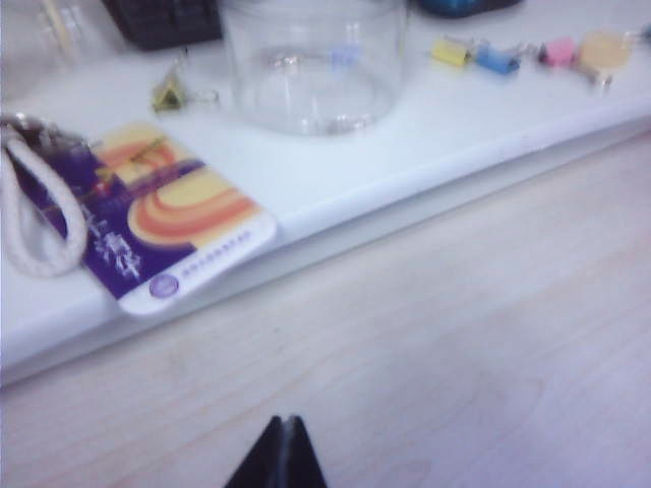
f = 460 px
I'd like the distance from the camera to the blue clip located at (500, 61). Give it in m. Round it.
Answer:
Approximately 0.30 m.
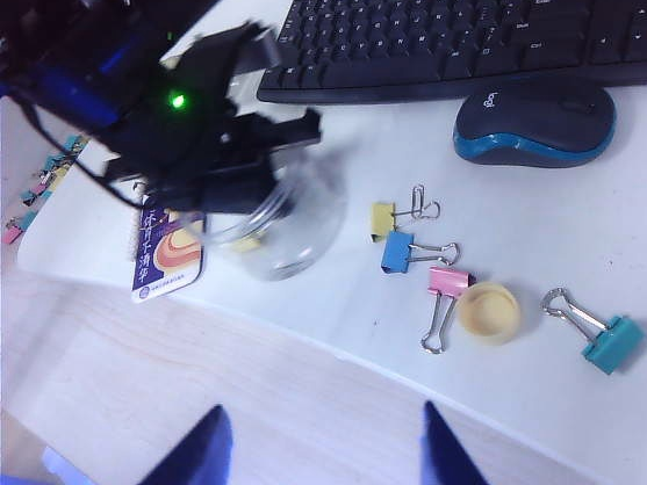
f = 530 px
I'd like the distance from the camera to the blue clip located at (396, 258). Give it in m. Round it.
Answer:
Approximately 0.33 m.
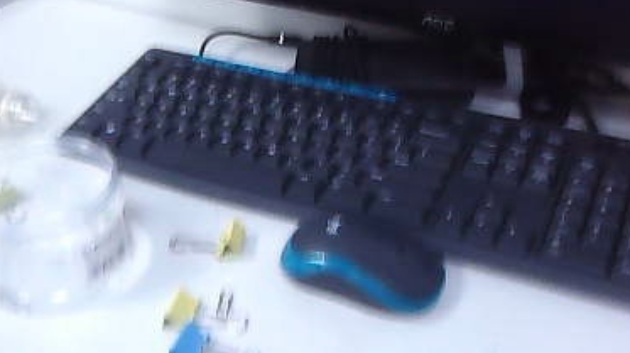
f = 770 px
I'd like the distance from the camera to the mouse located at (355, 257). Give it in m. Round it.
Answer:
Approximately 0.44 m.
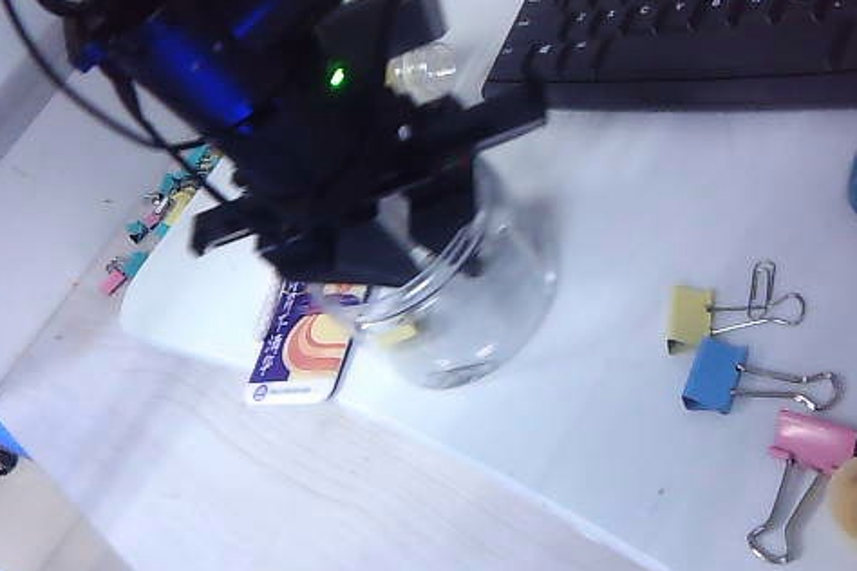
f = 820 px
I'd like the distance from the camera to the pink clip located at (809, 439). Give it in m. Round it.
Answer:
Approximately 0.27 m.
